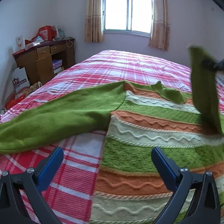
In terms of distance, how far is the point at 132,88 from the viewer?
29.6 centimetres

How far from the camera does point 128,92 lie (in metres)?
0.28

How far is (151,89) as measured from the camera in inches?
12.46

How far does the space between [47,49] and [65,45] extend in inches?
20.30

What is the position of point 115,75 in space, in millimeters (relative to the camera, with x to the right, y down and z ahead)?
(14, -142, 392)

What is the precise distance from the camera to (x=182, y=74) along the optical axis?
23.98 inches

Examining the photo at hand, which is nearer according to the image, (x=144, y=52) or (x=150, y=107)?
(x=150, y=107)

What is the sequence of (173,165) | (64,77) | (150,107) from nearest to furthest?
(173,165)
(150,107)
(64,77)

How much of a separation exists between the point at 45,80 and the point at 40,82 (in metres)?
0.12

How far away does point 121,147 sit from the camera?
149 mm

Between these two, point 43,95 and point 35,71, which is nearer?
point 43,95

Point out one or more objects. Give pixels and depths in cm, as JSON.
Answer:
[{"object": "bed", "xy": [126, 67], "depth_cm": 51.1}, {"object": "sweater", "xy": [152, 137], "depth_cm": 17.0}]

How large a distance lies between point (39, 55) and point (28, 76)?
1.266 feet

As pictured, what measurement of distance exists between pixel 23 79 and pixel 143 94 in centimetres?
166.6

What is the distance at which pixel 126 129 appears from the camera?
174 millimetres

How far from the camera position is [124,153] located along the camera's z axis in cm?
14.5

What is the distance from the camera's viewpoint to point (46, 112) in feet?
0.62

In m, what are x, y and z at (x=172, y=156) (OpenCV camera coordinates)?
(0.100, 0.070, 0.140)
